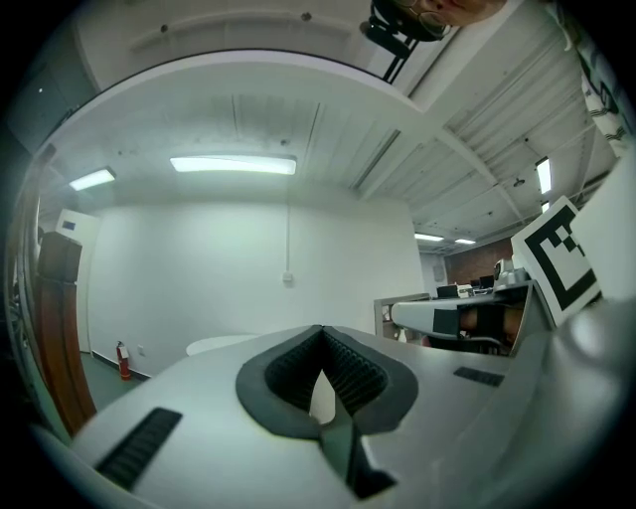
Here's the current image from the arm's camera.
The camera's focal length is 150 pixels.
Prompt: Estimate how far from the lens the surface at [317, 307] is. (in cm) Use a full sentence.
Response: The estimated depth of the surface at [317, 307] from the camera is 147.9 cm.

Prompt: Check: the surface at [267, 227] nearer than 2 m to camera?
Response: yes

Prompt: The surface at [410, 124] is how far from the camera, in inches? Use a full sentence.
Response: Along the camera's viewing axis, the surface at [410, 124] is 33.6 in out.

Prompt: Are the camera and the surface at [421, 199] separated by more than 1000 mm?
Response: yes

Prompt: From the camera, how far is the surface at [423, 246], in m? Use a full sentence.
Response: The camera is separated from the surface at [423, 246] by 4.549 m.

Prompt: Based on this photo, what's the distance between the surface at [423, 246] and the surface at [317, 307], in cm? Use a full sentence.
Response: In the real scene, the surface at [423, 246] and the surface at [317, 307] are separated by 481.5 cm, point to point.

